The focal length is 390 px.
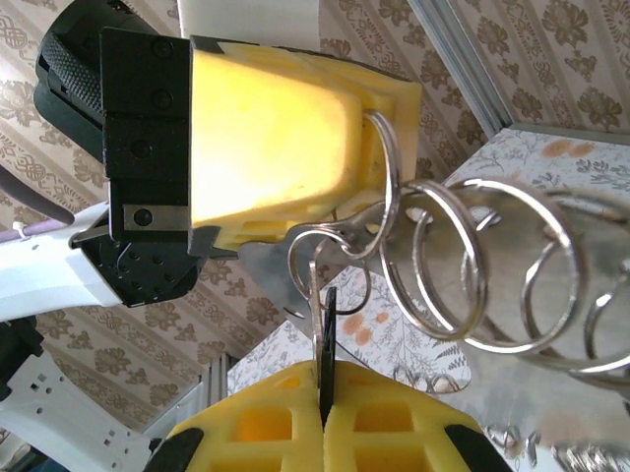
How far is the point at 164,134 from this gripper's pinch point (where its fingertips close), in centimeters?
8.9

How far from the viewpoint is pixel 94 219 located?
24.8cm

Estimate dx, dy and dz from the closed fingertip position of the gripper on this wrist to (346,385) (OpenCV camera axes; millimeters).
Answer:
(5, -5, -16)

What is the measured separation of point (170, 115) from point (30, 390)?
0.381 metres

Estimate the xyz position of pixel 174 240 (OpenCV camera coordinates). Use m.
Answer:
(-0.051, 0.002, 0.137)

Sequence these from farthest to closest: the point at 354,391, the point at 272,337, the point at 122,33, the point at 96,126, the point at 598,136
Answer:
the point at 272,337 > the point at 598,136 > the point at 96,126 > the point at 122,33 > the point at 354,391

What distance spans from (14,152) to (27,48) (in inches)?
6.28

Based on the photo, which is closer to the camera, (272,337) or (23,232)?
(23,232)

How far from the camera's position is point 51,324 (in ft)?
2.337

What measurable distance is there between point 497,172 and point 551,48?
0.617 ft

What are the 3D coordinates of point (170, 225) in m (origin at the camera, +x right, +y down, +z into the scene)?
(-0.051, -0.003, 0.133)

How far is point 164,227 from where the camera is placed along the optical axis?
13.3 centimetres

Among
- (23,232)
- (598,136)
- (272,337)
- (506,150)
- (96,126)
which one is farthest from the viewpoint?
(272,337)

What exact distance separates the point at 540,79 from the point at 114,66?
0.662m

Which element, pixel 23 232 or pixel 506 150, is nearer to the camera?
pixel 23 232

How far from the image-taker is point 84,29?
170 mm

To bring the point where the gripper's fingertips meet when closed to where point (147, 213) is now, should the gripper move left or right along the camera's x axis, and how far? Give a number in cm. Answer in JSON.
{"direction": "left", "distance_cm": 6.0}

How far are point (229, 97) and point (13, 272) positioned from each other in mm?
260

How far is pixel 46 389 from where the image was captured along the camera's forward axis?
0.378m

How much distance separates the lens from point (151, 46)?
114 millimetres

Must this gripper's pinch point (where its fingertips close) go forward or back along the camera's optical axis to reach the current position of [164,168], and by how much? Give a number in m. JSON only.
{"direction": "forward", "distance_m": 0.031}

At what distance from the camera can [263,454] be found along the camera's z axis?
5.8 cm

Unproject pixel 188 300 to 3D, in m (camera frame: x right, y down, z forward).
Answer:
(-0.255, 0.128, 0.757)

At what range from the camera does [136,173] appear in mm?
122

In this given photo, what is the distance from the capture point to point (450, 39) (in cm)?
67.1

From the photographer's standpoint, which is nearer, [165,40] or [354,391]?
[354,391]

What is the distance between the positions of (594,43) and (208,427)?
1.997 ft
